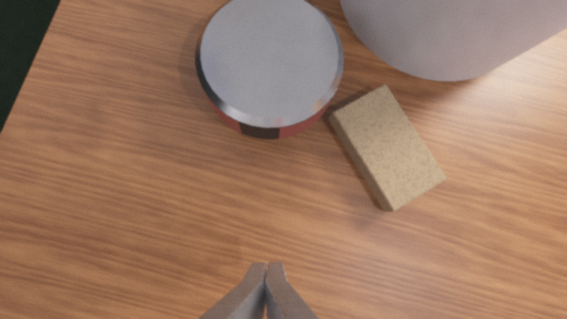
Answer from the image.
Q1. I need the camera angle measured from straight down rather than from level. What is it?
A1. approx. 11°

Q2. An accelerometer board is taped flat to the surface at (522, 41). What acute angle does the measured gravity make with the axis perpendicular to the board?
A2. approx. 87°

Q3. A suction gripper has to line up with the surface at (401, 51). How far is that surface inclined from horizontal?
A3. approx. 87°

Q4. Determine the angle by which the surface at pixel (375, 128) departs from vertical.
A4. approx. 90°

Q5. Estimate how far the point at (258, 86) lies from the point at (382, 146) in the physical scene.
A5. approx. 8.2 centimetres

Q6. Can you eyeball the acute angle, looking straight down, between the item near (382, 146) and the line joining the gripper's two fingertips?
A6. approx. 62°

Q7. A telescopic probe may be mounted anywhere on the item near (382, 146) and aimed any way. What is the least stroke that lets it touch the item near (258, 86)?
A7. approx. 0.5 centimetres

